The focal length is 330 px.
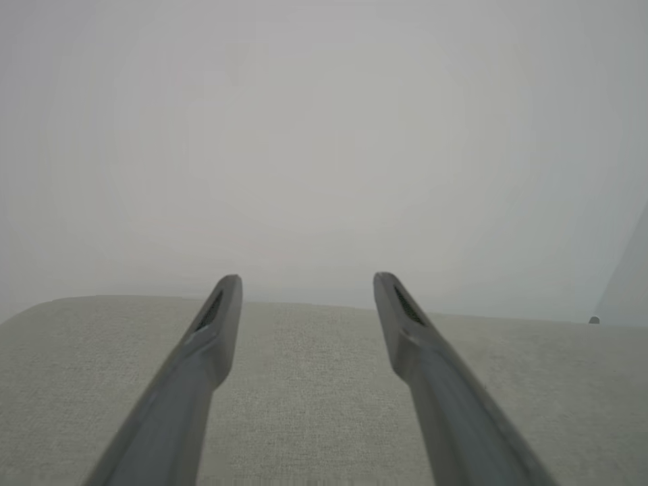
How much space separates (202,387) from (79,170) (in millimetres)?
555

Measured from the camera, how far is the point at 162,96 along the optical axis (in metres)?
0.454

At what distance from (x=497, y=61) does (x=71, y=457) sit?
2.251ft

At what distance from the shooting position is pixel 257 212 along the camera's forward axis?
54.5 cm

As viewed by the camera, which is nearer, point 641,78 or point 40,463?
point 40,463

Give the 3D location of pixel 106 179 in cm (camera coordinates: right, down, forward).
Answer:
(-33.6, -9.8, 49.0)

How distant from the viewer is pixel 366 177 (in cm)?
55.0

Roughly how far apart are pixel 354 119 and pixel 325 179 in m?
0.102

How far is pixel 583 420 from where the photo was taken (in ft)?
0.917

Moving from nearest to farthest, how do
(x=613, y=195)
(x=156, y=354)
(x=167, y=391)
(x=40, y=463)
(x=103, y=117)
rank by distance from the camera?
1. (x=167, y=391)
2. (x=40, y=463)
3. (x=156, y=354)
4. (x=103, y=117)
5. (x=613, y=195)

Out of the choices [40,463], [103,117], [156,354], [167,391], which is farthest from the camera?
[103,117]

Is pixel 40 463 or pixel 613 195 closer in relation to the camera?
pixel 40 463

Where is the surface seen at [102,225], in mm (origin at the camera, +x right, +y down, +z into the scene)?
(-359, -29, 515)

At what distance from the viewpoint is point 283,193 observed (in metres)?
0.539

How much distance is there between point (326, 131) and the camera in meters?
0.510

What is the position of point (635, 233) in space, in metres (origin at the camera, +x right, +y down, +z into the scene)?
(0.634, -0.020, 0.666)

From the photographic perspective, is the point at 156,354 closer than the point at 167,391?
No

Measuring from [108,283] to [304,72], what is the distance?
0.476 metres

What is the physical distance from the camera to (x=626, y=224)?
26.43 inches

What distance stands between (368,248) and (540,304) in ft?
1.374

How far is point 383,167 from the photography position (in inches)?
21.57

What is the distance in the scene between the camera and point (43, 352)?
329 millimetres

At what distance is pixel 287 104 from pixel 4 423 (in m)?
0.473
